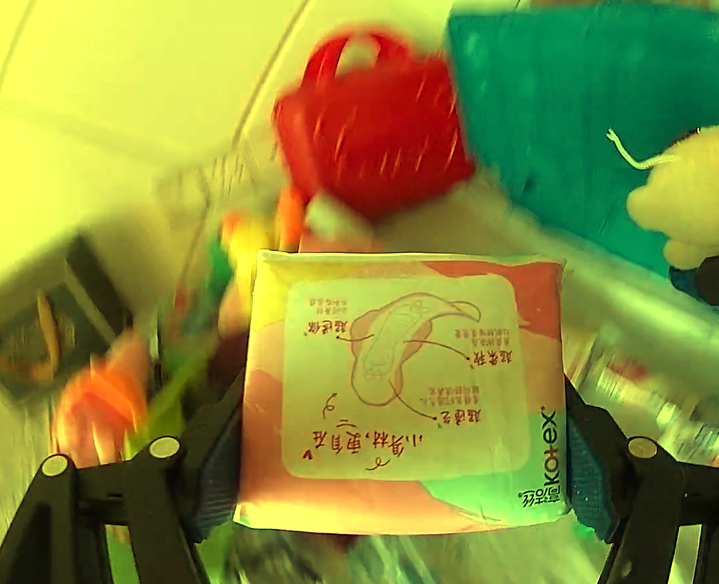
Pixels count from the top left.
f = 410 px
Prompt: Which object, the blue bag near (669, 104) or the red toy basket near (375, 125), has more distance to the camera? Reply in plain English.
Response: It's the red toy basket.

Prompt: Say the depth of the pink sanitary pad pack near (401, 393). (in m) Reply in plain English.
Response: I'd say 0.097 m.

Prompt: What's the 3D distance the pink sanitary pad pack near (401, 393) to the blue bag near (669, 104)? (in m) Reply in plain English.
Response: Somewhere around 0.317 m.

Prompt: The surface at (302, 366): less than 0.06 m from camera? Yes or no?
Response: no

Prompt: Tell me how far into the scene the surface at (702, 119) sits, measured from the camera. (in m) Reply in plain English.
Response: The depth is 0.211 m.

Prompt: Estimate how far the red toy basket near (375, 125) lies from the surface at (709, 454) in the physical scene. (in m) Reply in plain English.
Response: I get 0.551 m.

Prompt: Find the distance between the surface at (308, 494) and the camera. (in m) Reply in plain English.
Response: Estimated at 0.091 m.

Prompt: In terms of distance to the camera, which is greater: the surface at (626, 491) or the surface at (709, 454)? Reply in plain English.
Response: The surface at (709, 454) is more distant.

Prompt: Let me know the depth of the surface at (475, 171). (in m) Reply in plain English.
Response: Depth: 0.651 m.

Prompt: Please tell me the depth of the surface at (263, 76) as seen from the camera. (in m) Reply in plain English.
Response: Around 0.582 m.

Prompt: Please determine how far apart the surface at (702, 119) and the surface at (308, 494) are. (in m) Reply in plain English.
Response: 0.345 m

